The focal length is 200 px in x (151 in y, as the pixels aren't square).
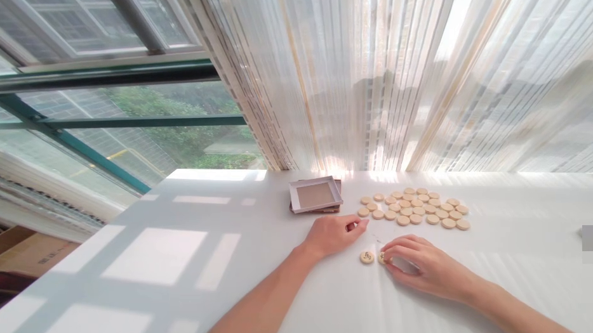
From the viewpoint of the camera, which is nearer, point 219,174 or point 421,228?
point 421,228

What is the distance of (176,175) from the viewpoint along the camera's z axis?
75.0cm

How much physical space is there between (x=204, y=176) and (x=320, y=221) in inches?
19.20

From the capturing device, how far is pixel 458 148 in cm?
40.8

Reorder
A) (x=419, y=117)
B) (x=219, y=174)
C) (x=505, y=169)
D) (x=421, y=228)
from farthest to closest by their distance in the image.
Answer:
1. (x=219, y=174)
2. (x=505, y=169)
3. (x=419, y=117)
4. (x=421, y=228)

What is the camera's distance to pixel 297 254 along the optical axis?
0.341 metres

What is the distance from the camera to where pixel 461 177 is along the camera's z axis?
17.92 inches

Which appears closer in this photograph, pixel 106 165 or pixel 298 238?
pixel 298 238

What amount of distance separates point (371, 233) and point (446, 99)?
37.0 centimetres

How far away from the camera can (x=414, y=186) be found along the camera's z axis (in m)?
0.457

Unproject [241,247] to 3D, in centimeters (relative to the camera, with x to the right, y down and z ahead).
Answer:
(-11.0, 22.3, 42.5)

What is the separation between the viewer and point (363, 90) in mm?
379

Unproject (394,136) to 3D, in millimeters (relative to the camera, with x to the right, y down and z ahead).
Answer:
(223, -91, 426)

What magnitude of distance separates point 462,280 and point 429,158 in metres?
0.363

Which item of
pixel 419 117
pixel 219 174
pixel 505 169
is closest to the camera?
pixel 419 117

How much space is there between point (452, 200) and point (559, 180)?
0.315 metres

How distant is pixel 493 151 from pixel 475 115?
160 millimetres

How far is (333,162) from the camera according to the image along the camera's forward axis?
1.826 ft

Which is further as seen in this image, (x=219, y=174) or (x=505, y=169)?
(x=219, y=174)

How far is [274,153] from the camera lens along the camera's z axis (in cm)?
57.2

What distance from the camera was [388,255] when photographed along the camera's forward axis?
30.7cm

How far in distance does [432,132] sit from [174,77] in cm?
63.8

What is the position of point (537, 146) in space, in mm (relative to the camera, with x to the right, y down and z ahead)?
(542, -62, 358)
